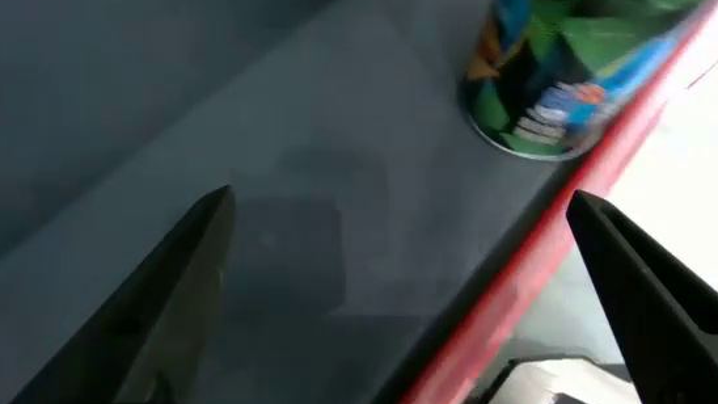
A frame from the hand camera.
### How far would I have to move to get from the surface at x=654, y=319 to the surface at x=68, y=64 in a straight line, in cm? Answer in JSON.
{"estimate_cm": 26.3}

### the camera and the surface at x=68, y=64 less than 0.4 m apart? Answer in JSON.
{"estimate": true}

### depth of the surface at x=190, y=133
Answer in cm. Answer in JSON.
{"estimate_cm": 20.2}

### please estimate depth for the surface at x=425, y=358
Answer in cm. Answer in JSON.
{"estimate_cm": 15.6}

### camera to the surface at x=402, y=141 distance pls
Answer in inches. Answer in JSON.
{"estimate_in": 7.7}

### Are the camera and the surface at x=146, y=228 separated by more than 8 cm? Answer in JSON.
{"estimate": true}

